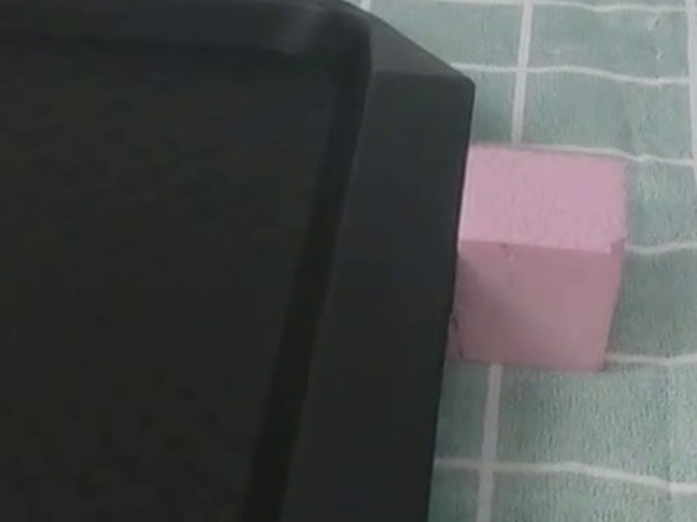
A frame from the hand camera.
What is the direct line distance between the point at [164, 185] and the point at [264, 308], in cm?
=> Somewhere around 5.5 centimetres.
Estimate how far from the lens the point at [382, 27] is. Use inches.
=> Somewhere near 16.7 inches.
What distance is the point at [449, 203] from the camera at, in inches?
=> Around 13.7 inches.
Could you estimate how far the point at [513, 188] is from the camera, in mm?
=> 346 millimetres, roughly.
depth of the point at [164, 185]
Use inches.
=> I'd estimate 15.8 inches.
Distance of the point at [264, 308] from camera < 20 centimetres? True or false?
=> false
